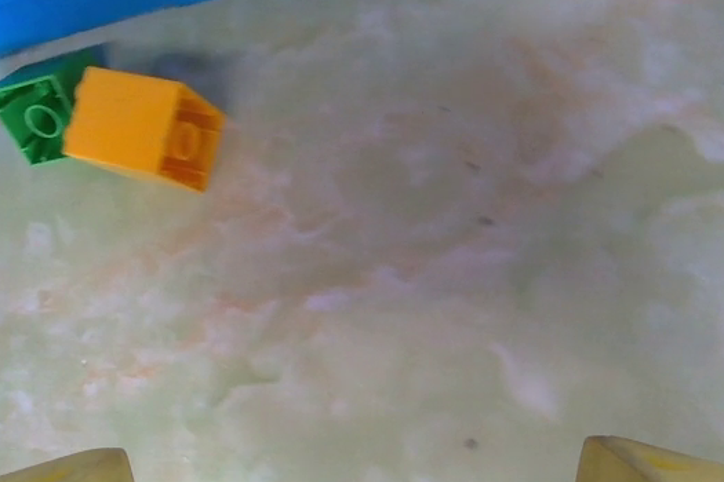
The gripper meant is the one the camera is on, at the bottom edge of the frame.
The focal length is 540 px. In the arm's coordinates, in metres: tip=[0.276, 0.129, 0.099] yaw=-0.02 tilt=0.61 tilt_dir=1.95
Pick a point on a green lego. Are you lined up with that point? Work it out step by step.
Green lego: pixel (32, 99)
Spot straight below the gripper: (423, 398)
Gap right in the picture: about -0.140 m
Gap up in the picture: about 0.112 m
Picture right, in the arm's axes = (cos(yaw), sin(yaw)) = (cos(-0.02), sin(-0.02)) = (1.000, -0.020)
Picture up, in the arm's axes = (-sin(yaw), cos(yaw)) = (0.020, 1.000)
Move = gap right * picture right + gap up * picture up = -0.140 * (1.000, -0.020) + 0.112 * (0.020, 1.000) = (-0.138, 0.115) m
Goal = tip + move = (0.276, 0.129) + (-0.138, 0.115) = (0.138, 0.244) m
Distance to move = sqrt((-0.138)^2 + 0.115^2) = 0.180 m
Lined up (within 0.02 m)? 0.180 >= 0.02, so no
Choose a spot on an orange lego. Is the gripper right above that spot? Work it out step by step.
Orange lego: pixel (139, 126)
Spot straight below the gripper: (423, 398)
Gap right in the picture: about -0.084 m
Gap up in the picture: about 0.091 m
Picture right, in the arm's axes = (cos(yaw), sin(yaw)) = (cos(-0.02), sin(-0.02)) = (1.000, -0.020)
Picture up, in the arm's axes = (-sin(yaw), cos(yaw)) = (0.020, 1.000)
Move = gap right * picture right + gap up * picture up = -0.084 * (1.000, -0.020) + 0.091 * (0.020, 1.000) = (-0.082, 0.093) m
Goal = tip + move = (0.276, 0.129) + (-0.082, 0.093) = (0.194, 0.222) m
Distance to move = sqrt((-0.082)^2 + 0.093^2) = 0.124 m
Lined up (within 0.02 m)? 0.124 >= 0.02, so no
